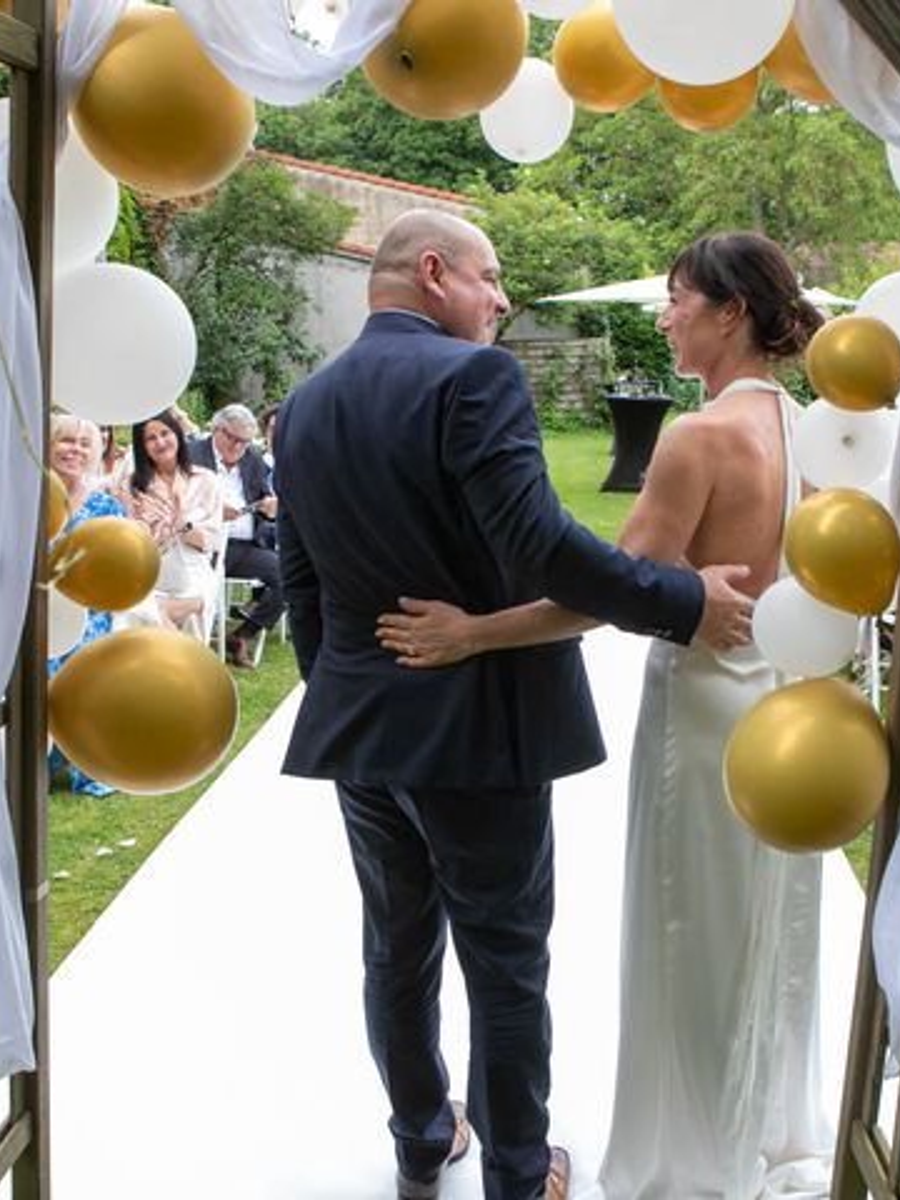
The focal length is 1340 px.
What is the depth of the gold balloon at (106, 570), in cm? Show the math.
Endpoints: (51, 563), (161, 563)
Actual size ≈ 17.0 cm
Size in pixels = 161 − 51 = 110 px
Distance from the camera = focal length × actual size / size in pixels = 1340 × 17.0 / 110 = 207.1 cm
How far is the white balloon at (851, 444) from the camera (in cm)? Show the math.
Endpoints: (794, 444), (892, 444)
Actual size ≈ 16.9 cm
Size in pixels = 892 − 794 = 98 px
Distance from the camera = focal length × actual size / size in pixels = 1340 × 16.9 / 98 = 231.1 cm
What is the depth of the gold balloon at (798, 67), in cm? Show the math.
Endpoints: (788, 25), (826, 103)
Actual size ≈ 14.7 cm
Size in pixels = √((826 − 788)² + (103 − 25)²) = 87 px
Distance from the camera = focal length × actual size / size in pixels = 1340 × 14.7 / 87 = 226.4 cm
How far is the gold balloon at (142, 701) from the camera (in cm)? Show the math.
Endpoints: (48, 710), (238, 710)
Actual size ≈ 29.0 cm
Size in pixels = 238 − 48 = 190 px
Distance from the camera = focal length × actual size / size in pixels = 1340 × 29.0 / 190 = 204.5 cm
